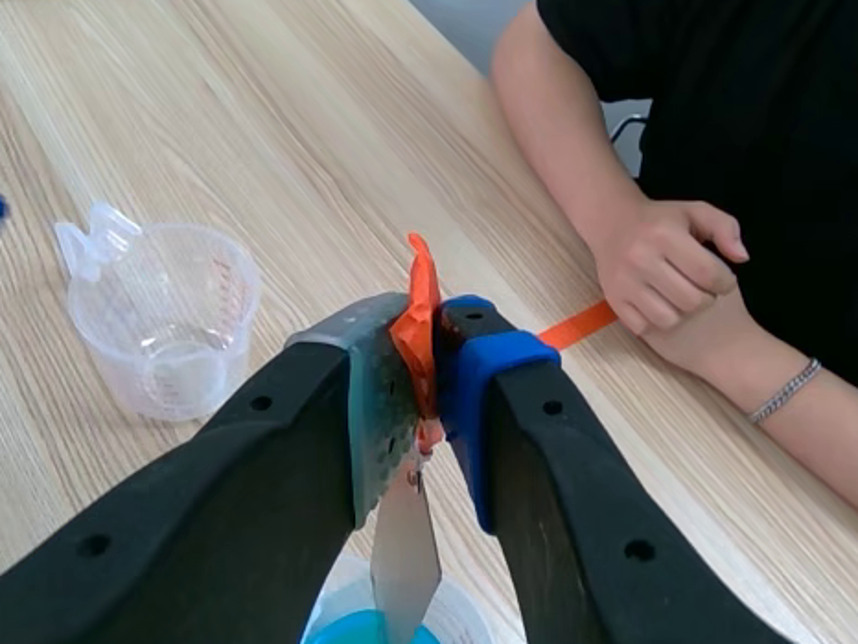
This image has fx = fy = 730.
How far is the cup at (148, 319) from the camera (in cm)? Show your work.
Physical span ≈ 10.6 cm
Edges: (135, 410), (162, 224)
Span in the image = √((162 − 135)² + (410 − 224)²) = 188 px
Distance = focal length × physical span ÷ span in the image = 730 × 10.6 ÷ 188 = 41.2 cm
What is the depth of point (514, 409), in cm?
9.0
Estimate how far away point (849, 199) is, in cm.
54.3
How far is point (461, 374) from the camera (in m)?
0.111
